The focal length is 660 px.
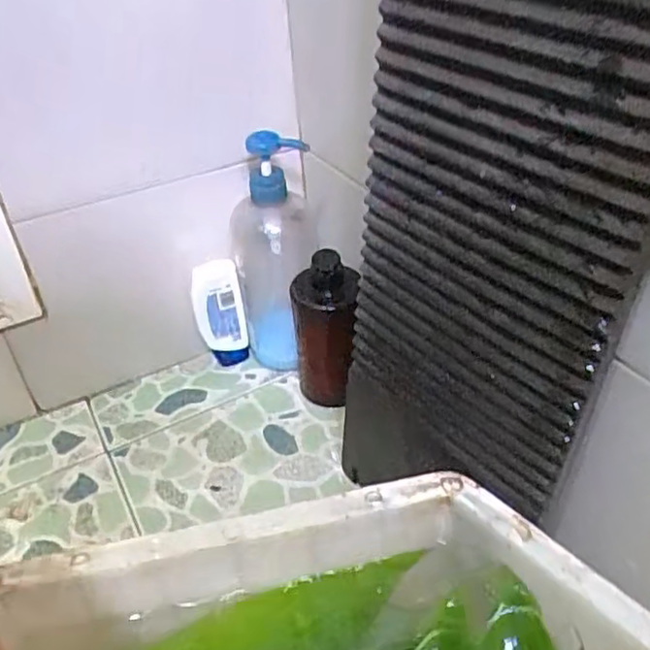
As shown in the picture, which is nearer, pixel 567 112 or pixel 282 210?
pixel 567 112

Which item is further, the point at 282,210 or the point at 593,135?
the point at 282,210

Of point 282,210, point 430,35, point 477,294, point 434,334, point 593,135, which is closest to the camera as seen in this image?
point 593,135

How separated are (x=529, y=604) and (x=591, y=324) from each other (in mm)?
185

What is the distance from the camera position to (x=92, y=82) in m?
0.68

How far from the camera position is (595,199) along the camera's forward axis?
317 millimetres

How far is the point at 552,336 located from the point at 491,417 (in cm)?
8.6

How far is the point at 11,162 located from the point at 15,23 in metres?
0.28

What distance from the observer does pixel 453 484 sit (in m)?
0.46

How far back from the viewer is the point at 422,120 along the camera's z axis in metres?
0.39

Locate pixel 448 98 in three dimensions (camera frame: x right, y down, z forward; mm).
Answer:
(69, -126, 366)

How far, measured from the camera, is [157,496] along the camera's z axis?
613 millimetres

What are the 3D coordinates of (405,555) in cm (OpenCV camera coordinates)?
(5.7, 16.3, 46.5)

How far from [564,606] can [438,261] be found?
8.84 inches

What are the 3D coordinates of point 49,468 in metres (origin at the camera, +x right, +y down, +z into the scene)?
(-0.270, 0.140, 0.644)

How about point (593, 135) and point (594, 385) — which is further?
point (594, 385)

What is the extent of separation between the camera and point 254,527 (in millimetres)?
438

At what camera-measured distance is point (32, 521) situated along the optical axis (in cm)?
59.5

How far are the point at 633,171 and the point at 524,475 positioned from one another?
0.699ft

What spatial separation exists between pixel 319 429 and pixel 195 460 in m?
0.13

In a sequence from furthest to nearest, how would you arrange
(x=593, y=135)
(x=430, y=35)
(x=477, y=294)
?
(x=477, y=294) → (x=430, y=35) → (x=593, y=135)

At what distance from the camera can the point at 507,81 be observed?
33.2cm

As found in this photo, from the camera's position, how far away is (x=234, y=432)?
0.67 metres
